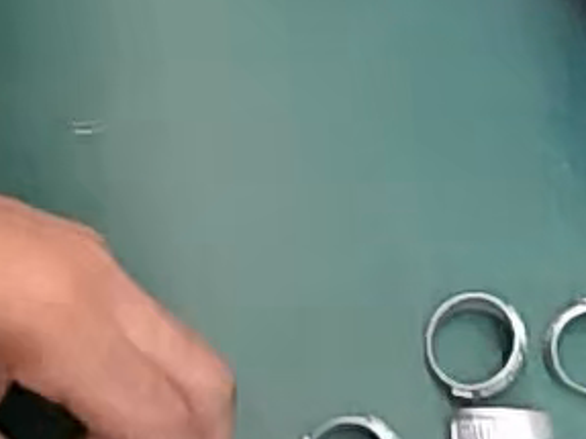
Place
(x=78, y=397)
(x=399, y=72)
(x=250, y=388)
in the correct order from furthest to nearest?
(x=399, y=72) > (x=250, y=388) > (x=78, y=397)

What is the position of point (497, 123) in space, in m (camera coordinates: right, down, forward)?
(0.063, -0.029, 0.360)

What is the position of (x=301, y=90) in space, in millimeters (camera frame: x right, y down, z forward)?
(3, -40, 363)

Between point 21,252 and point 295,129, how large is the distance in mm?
125

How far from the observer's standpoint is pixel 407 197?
1.156 ft

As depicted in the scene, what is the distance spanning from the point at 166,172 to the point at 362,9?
0.082 m

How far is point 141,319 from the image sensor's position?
26.0 centimetres

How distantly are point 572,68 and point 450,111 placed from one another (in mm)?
42

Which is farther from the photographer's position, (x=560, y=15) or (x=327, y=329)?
(x=560, y=15)

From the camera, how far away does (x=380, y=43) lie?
1.207 feet

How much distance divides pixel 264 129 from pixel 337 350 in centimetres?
7.2

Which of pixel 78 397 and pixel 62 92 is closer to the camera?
pixel 78 397

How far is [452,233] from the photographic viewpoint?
0.348m

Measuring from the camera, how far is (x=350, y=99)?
1.186ft

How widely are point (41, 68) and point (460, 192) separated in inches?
5.17

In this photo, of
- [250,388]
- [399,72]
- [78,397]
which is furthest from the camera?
[399,72]

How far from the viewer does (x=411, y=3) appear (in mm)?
373

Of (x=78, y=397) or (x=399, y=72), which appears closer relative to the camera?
(x=78, y=397)

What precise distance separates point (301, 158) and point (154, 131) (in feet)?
0.146

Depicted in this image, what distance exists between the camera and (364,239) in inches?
13.67

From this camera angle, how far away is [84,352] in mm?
246

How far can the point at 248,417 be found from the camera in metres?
0.325

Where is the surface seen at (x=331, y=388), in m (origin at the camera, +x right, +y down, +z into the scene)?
(0.011, 0.046, 0.324)
